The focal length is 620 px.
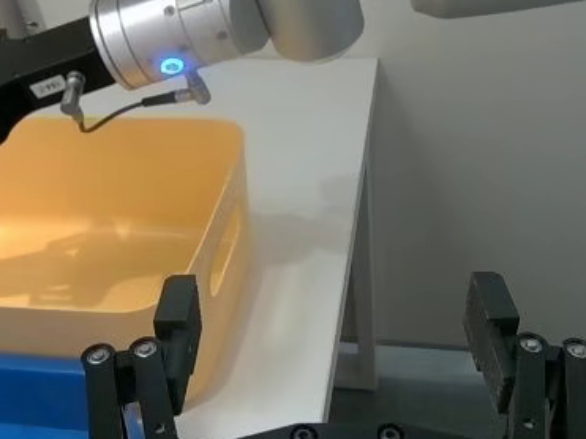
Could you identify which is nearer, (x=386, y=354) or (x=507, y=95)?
(x=507, y=95)

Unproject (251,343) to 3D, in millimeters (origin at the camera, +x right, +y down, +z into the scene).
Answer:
(-30, 93, 468)

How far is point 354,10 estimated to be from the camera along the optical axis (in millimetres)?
357

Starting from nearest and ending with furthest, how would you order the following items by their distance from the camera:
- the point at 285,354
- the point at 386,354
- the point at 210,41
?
the point at 210,41
the point at 285,354
the point at 386,354

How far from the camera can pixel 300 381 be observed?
43.9 cm

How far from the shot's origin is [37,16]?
83.2 cm

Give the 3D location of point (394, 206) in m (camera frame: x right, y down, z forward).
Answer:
(0.159, -0.021, 0.971)

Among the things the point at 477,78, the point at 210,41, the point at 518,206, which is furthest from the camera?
the point at 518,206

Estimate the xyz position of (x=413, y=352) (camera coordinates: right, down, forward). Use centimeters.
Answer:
(26.0, 28.8, 133.9)

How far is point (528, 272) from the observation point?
3.382 feet

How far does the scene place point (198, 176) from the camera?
482mm

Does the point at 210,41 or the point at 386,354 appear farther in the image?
the point at 386,354

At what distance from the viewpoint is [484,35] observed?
756mm

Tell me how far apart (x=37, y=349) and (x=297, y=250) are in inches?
9.26

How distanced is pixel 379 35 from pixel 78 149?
0.438 m

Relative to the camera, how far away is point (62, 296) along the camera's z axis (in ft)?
1.622

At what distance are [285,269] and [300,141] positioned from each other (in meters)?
0.201

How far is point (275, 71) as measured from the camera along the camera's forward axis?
2.688ft

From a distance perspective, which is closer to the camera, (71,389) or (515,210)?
(71,389)

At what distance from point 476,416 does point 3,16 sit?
3.502 ft

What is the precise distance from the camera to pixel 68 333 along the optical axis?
36.3cm

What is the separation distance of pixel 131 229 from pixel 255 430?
209 millimetres

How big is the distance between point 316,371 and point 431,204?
566 mm
